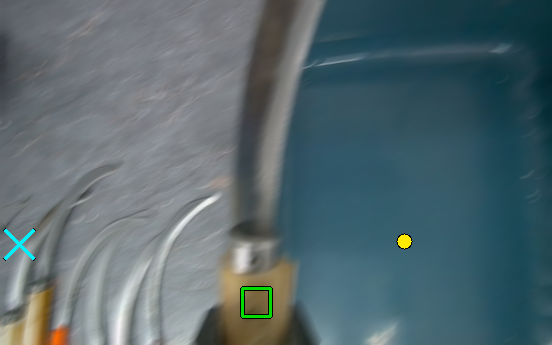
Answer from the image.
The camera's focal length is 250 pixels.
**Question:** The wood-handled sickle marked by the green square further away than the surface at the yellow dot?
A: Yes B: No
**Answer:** B

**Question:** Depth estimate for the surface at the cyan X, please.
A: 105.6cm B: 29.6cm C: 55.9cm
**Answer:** B

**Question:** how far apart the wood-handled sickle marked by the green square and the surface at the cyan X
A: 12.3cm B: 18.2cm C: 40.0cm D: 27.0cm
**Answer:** C

